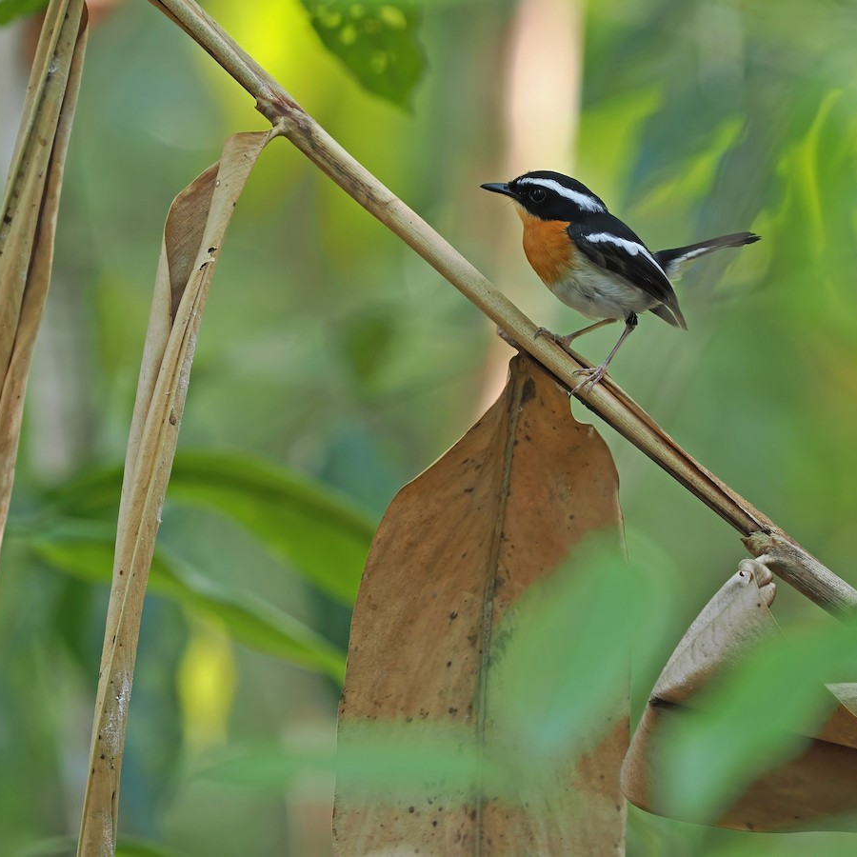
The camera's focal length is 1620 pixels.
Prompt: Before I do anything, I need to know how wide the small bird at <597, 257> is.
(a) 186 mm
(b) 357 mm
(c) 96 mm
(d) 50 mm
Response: (d)

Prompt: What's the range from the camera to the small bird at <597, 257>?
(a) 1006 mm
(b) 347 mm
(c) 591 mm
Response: (c)

